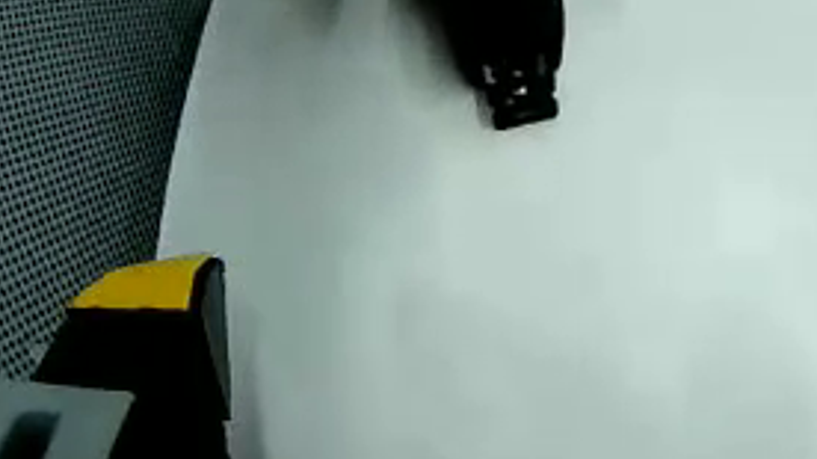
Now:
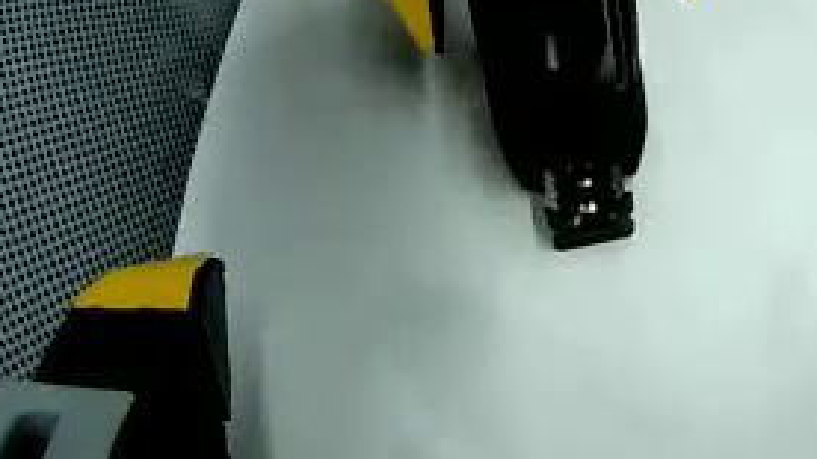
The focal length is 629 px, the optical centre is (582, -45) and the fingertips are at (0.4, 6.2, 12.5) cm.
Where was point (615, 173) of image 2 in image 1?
[541, 62]
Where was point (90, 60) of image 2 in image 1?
[86, 35]
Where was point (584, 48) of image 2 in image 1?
out of view
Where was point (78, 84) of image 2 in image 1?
[80, 52]
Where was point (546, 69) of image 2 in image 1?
out of view
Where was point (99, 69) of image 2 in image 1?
[94, 43]
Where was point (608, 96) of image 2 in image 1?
out of view
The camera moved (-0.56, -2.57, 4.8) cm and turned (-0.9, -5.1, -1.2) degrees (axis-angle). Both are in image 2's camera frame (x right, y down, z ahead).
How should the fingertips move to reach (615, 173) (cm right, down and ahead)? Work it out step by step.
Match in image 1: (541, 62)
Lens distortion: small
With the camera's turn undone = (541, 62) rotated by (0.9, 5.1, 1.2) degrees = (595, 51)
Parallax in y = 51 - 173 = -122 px
Pixels from centre = 51 - (-45) = 96 px
Depth = (focal length × move down - pixels from centre × move ahead) / parallax = (629 × (-2.57) - 96 × 4.8) / (-122) = (-1616.53 - 460.8) / (-122) = -2077.33 / (-122) = 17.0 cm
Right of the camera ≈ 0.9 cm
Down from the camera ≈ 6.2 cm
Offset = (right, down, depth) - fingertips = (0.9, 6.2, 17.0) - (0.4, 6.2, 12.5) = (0.5, 0.0, 4.5) cm
Would the fingertips close on that exact spot? no
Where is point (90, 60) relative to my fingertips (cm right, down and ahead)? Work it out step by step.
Match in image 1: (86, 35)
Lens distortion: noticeable, but triangulation still works here
With the camera's turn undone = (86, 35) rotated by (0.9, 5.1, 1.2) degrees = (170, 11)
Parallax in x = 170 - 90 = 80 px
Pixels from centre = 170 - 582 = -412 px
Depth = (focal length × move right - pixels from centre × move ahead) / parallax = (629 × (-0.56) - (-412) × 4.8) / 80 = (-352.24 - (-1977.6)) / 80 = 1625.36 / 80 = 20.3 cm
Right of the camera ≈ -20.8 cm
Down from the camera ≈ 4.5 cm
Offset = (right, down, depth) - fingertips = (-20.8, 4.5, 20.3) - (0.4, 6.2, 12.5) = (-21.2, -1.7, 7.8) cm
Would the fingertips close on that exact spot? no
